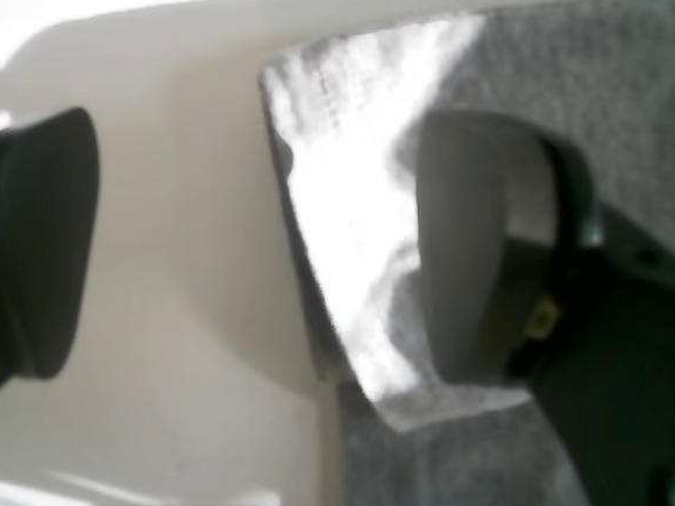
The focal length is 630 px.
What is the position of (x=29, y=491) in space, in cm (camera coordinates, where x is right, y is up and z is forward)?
(-8.7, -6.7, 17.6)

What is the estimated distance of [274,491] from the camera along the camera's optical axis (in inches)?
6.68

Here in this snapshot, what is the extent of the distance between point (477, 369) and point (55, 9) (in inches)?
6.06

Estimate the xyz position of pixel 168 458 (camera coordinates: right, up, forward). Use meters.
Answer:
(-0.046, -0.055, 0.172)

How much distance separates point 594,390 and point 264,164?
10.6 centimetres

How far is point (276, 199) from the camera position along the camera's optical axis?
0.546 feet

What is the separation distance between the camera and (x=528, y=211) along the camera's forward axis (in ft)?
0.255

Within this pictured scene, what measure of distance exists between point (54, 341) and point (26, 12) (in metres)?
0.124

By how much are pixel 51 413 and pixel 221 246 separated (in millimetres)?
68

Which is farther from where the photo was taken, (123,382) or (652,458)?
(123,382)

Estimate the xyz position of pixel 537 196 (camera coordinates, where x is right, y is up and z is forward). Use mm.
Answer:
(23, 7, 78)

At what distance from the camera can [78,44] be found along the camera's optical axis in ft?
0.556

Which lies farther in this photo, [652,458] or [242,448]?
[242,448]

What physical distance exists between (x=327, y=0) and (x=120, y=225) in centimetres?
8.3

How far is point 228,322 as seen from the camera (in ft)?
0.554

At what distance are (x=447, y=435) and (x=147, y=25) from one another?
0.133 m

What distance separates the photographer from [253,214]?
6.58 inches

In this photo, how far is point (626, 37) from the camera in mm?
155

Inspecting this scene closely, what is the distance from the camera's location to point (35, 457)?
17.5 centimetres

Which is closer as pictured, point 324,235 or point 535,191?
point 535,191

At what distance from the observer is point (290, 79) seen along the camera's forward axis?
0.135m
